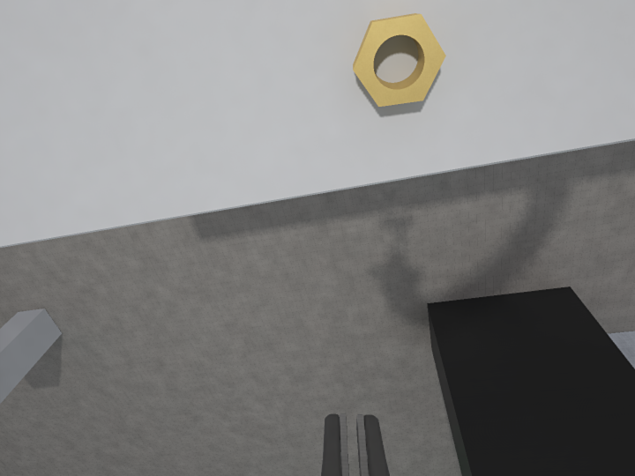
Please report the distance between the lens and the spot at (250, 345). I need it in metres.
I'd say 1.64 m.

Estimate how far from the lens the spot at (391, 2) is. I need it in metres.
About 0.20 m from the camera.

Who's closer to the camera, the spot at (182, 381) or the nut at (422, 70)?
The nut at (422, 70) is nearer the lens.

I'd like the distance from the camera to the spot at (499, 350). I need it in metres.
The camera is 1.22 m from the spot at (499, 350).

